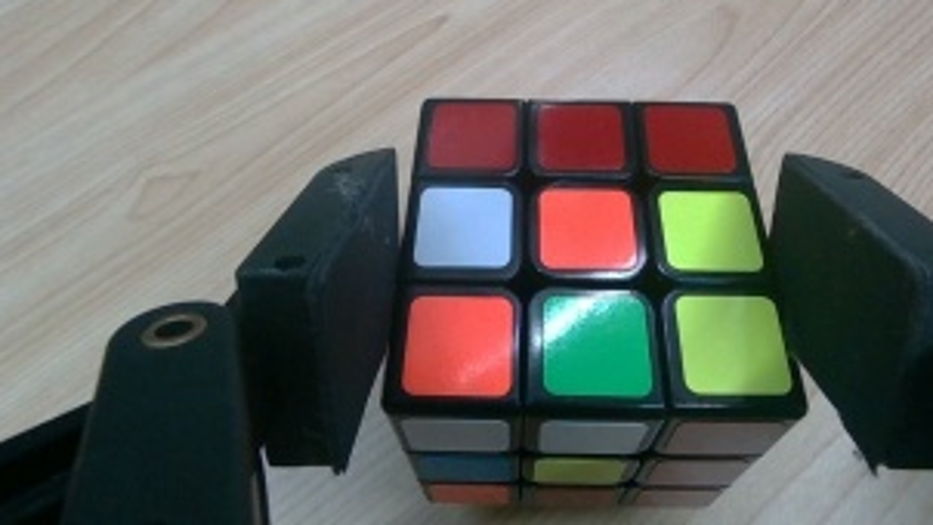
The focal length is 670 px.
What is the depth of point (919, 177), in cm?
18.8
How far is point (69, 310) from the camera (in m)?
0.174
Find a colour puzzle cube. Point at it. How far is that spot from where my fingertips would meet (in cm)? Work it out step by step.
Where the fingertips would meet: at (582, 224), depth ≈ 11.4 cm
Colour puzzle cube: at (594, 384), depth ≈ 8.7 cm
Forward = object depth − fingertip depth = 8.7 − 11.4 = -2.7 cm
Right of the fingertips ≈ -0.1 cm
Down from the fingertips ≈ 1.9 cm
Straight-line distance = √(forward² + right² + down²) = √((-2.7)² + (-0.1)² + 1.9²) = 3.3 cm
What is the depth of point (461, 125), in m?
0.118
